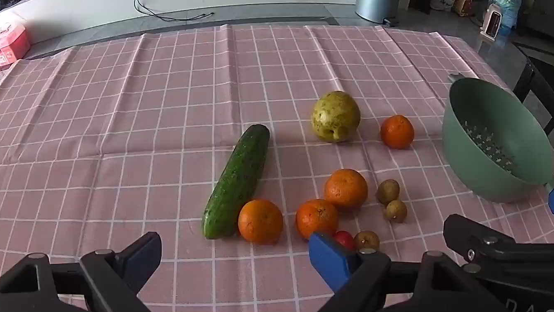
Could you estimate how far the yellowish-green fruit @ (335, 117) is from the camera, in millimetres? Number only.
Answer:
346
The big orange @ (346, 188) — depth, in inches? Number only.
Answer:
11.9
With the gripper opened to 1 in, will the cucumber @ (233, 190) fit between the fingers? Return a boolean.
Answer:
false
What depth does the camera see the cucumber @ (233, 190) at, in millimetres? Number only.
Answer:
312
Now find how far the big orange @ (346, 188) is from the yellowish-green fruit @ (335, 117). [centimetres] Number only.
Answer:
9.0
